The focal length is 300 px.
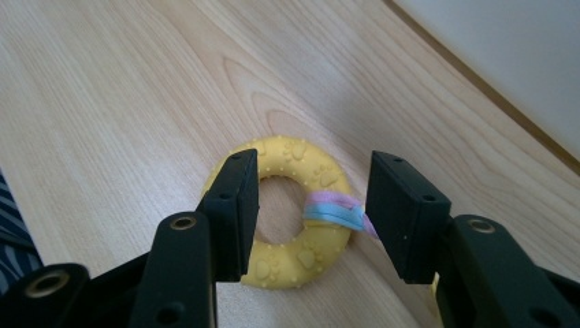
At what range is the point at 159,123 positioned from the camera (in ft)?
0.544

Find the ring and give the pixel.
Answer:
(290, 219)

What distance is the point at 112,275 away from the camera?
0.205ft

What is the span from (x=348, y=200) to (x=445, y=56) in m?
0.105

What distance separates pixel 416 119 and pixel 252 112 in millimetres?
87

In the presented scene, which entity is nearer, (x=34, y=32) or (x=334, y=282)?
(x=334, y=282)

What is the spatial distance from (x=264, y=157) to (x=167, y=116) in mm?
70

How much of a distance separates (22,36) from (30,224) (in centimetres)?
12.8

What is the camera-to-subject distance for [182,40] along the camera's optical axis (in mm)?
183

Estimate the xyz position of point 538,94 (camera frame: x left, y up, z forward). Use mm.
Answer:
(-124, 34, 147)

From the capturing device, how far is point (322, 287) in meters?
0.134

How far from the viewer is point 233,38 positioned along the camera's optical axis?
0.589ft

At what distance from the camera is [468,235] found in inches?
2.58

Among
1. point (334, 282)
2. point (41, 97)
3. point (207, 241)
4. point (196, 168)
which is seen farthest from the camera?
point (41, 97)

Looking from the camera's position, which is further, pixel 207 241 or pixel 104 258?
pixel 104 258

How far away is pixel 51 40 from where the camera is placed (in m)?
0.191

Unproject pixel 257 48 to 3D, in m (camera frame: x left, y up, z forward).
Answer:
(0.019, 0.068, 0.176)

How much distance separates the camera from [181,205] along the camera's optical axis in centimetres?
15.1
